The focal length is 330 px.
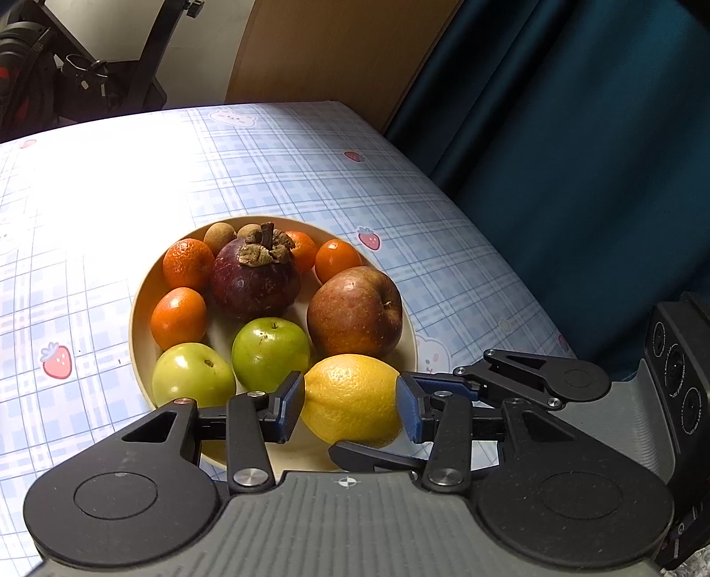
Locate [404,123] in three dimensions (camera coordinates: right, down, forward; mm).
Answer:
(99, -337, 565)

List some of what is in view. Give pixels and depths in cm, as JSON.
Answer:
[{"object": "dark mangosteen", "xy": [255, 275], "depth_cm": 18.1}, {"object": "cream plate", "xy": [137, 306], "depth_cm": 16.3}, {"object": "large yellow lemon", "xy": [350, 401], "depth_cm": 14.3}, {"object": "dark blue curtain", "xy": [577, 155], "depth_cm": 35.3}, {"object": "red apple", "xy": [355, 310], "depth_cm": 19.0}]

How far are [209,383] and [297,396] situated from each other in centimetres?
5.0

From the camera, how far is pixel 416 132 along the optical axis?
0.576m

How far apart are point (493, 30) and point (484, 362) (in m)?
0.566

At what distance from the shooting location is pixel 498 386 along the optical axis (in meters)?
0.172

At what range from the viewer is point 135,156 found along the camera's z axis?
25.6 centimetres

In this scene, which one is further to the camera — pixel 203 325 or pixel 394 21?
pixel 394 21

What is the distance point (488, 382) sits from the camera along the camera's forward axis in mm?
176

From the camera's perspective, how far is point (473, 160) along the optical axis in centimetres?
51.1

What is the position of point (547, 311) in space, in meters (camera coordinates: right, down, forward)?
(0.294, 0.017, 0.439)

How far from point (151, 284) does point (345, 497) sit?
0.578 feet

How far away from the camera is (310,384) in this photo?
0.152 meters

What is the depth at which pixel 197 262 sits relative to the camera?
0.617 feet

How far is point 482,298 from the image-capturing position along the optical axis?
1.102ft

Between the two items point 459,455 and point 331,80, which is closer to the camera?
point 459,455

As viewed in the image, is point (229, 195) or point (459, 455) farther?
point (229, 195)

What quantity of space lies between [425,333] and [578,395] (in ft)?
0.470
